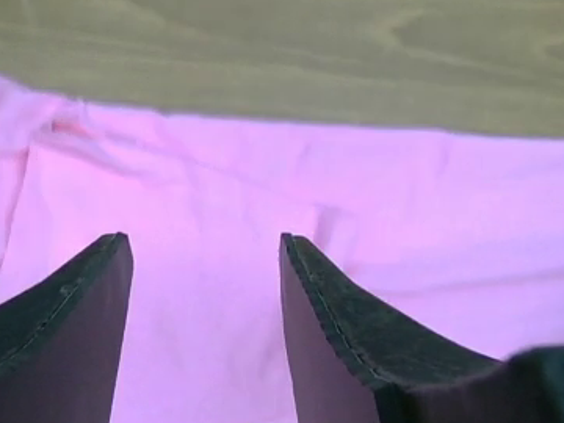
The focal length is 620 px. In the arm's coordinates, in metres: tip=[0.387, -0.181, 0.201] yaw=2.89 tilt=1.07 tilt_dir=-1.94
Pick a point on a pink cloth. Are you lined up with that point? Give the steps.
Pink cloth: at (517, 245)
Spot straight below the gripper: (146, 265)
Gap right in the image ≈ 0.222 m
Gap up in the image ≈ 0.013 m
Image right, in the arm's axes = (cos(yaw), sin(yaw)) = (cos(2.89), sin(2.89)) = (-0.969, 0.249)
Image up, in the arm's axes = (-sin(yaw), cos(yaw)) = (-0.249, -0.969)
Move = gap right * image right + gap up * image up = 0.222 * (-0.969, 0.249) + 0.013 * (-0.249, -0.969) = (-0.218, 0.043) m
Target = tip + move = (0.387, -0.181) + (-0.218, 0.043) = (0.169, -0.138) m
Length of the move = sqrt((-0.218)^2 + 0.043^2) = 0.222 m
Lined up (within 0.02 m)? 0.222 >= 0.02, so no
